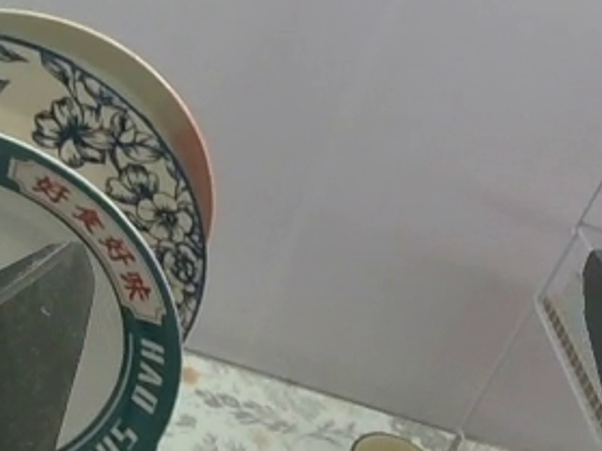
[request] Need depth of point (x=546, y=395) from the camera. I need it in metres. Roughly is fine.
[reply] It's about 0.96 meters away.
[request] Need depth of point (x=536, y=46) from the camera. I need it in metres. Roughly is fine.
[reply] It's about 0.79 meters away.
[request] Need depth of point (x=134, y=162) from the camera. I need it in metres. Roughly is fine.
[reply] It's about 0.40 meters away.
